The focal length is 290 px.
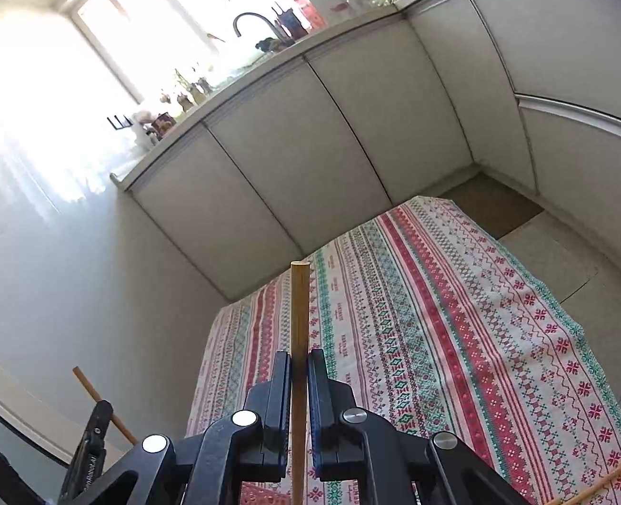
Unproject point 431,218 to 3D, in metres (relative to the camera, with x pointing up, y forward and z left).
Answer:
(0.070, 0.537, -0.236)

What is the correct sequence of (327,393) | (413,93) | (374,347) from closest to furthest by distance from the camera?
(327,393) < (374,347) < (413,93)

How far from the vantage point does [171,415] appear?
2.125ft

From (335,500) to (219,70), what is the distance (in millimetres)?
1741

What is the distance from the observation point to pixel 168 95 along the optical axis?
4.365 feet

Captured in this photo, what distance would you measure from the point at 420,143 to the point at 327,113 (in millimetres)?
361

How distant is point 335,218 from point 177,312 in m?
0.68

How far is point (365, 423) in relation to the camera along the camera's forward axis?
72 millimetres

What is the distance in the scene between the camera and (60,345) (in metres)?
0.46

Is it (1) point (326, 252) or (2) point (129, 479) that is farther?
(1) point (326, 252)

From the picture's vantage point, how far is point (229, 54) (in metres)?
1.28

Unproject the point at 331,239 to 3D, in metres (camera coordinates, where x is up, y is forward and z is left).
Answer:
(0.053, 1.168, -0.082)

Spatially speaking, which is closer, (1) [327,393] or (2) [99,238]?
(1) [327,393]

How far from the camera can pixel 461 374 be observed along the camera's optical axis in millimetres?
288

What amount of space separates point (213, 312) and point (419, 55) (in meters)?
1.26

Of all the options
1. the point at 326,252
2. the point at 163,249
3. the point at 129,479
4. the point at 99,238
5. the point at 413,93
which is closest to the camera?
the point at 129,479

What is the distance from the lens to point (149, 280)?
34.62 inches

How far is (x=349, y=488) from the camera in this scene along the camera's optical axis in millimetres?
249

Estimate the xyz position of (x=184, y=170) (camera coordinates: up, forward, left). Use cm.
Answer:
(30.8, 96.8, 45.2)

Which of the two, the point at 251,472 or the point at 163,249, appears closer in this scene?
the point at 251,472

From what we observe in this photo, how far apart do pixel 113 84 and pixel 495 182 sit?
78.61 inches

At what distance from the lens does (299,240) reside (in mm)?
1158

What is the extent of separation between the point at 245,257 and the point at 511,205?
105.9cm
